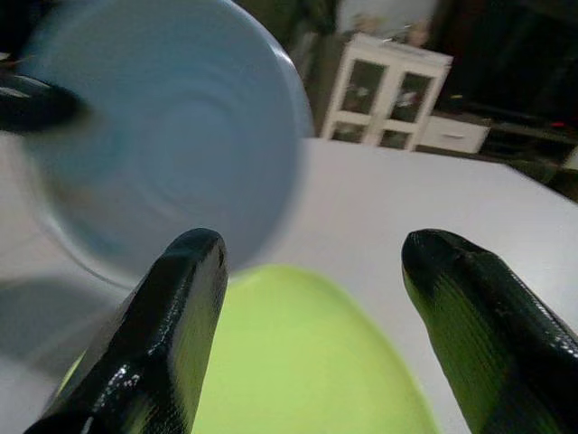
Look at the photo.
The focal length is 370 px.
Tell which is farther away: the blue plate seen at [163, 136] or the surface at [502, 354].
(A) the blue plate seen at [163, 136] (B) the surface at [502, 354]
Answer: (A) the blue plate seen at [163, 136]
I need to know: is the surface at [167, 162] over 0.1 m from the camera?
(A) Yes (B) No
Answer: (A) Yes
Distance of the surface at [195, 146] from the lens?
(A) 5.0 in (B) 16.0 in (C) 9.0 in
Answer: (C) 9.0 in
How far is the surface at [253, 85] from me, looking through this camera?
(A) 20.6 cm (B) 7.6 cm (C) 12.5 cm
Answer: (A) 20.6 cm
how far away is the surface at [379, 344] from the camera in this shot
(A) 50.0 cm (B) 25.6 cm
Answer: (B) 25.6 cm
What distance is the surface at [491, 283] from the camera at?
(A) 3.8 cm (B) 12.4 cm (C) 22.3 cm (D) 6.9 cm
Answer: (D) 6.9 cm
